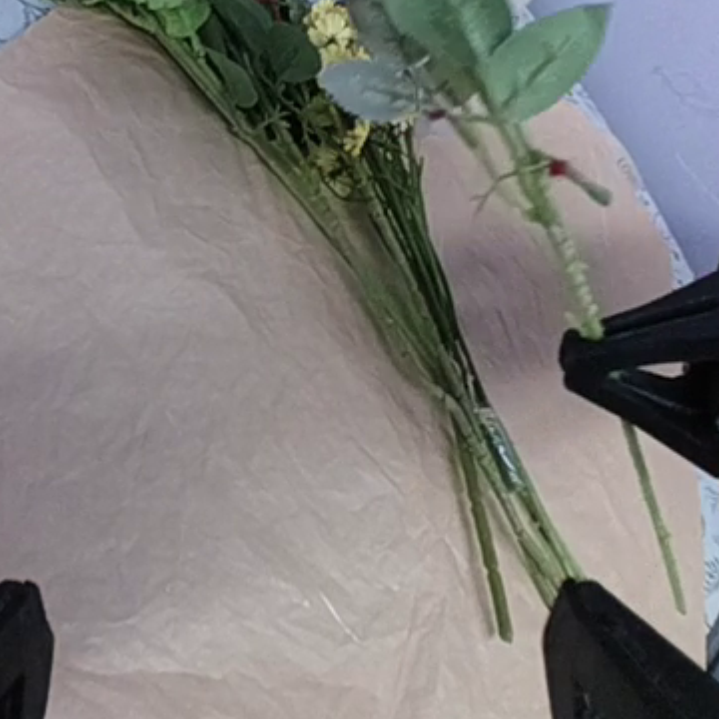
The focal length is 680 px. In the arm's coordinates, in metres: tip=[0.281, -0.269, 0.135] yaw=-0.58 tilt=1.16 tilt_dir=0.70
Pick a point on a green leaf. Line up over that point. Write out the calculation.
Green leaf: at (548, 56)
Where the gripper would land: (73, 652)
Error right in the image ≈ 0.054 m
Error up in the image ≈ 0.135 m
Image right, in the arm's axes = (cos(yaw), sin(yaw)) = (cos(-0.58), sin(-0.58)) = (0.836, -0.548)
Image up, in the arm's axes = (-sin(yaw), cos(yaw)) = (0.548, 0.836)
Move = error right · image right + error up · image up = 0.054 · (0.836, -0.548) + 0.135 · (0.548, 0.836) = (0.119, 0.083) m
Goal = tip + move = (0.281, -0.269) + (0.119, 0.083) = (0.400, -0.186) m
Distance to move = √(0.119² + 0.083²) = 0.145 m
Already lined up (within 0.02 m)? 0.145 ≥ 0.02, so no
